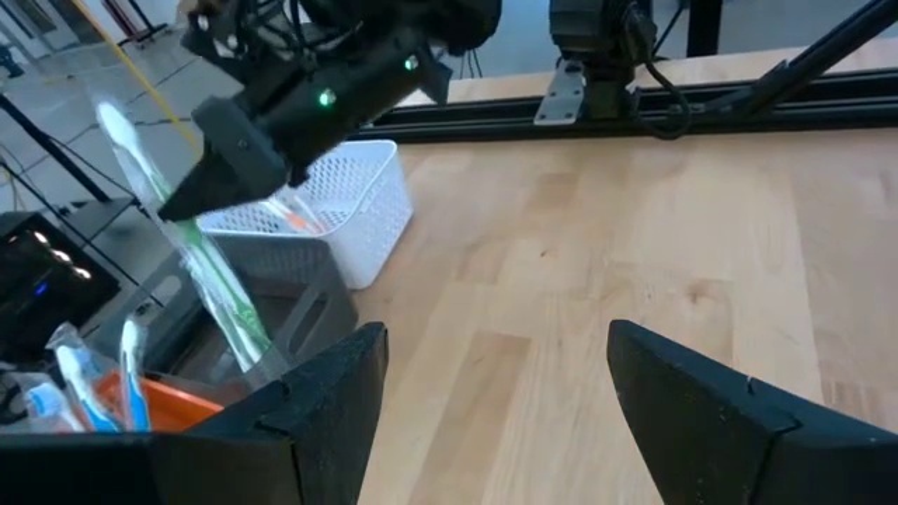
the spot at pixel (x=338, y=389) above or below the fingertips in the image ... below
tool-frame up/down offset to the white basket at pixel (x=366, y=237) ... 2.9 inches down
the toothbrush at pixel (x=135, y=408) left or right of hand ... left
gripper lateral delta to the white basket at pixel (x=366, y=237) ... 3.6 inches to the left
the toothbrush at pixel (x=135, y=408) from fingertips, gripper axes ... 10.1 inches to the left / 6.8 inches down / 7.4 inches forward
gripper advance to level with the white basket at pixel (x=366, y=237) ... 12.4 inches
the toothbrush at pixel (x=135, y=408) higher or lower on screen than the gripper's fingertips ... lower
